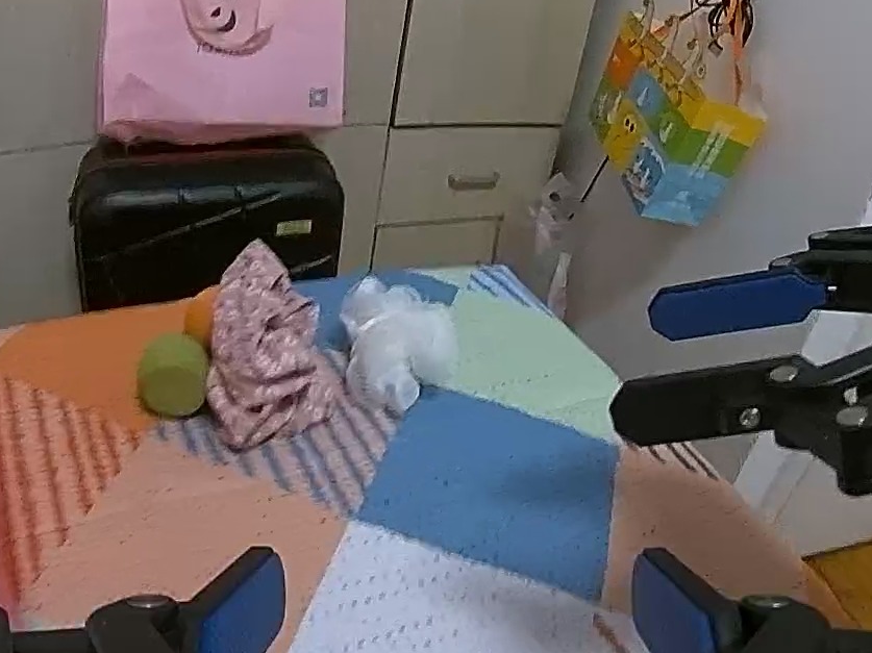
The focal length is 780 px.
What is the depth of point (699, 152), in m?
0.93
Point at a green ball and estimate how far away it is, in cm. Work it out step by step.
Position in the image: (174, 379)
Endpoints: (172, 331), (172, 419)
Size in the image = 419 - 331 = 88 px
Physical size ≈ 4.5 cm
Distance from the camera = focal length * physical size / size in the image = 780 * 4.5 / 88 = 39.9 cm
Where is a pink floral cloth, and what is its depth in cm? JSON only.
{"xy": [271, 358], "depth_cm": 36.4}
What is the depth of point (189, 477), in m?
0.36
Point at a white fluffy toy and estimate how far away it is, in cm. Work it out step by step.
Position in the image: (396, 343)
Endpoints: (342, 322), (448, 375)
Size in the image = sqrt((448 - 342)^2 + (375 - 322)^2) = 119 px
Physical size ≈ 6.8 cm
Distance from the camera = focal length * physical size / size in the image = 780 * 6.8 / 119 = 44.6 cm
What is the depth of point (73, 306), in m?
1.11
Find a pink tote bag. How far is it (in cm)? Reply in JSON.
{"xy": [224, 41], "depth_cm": 86.8}
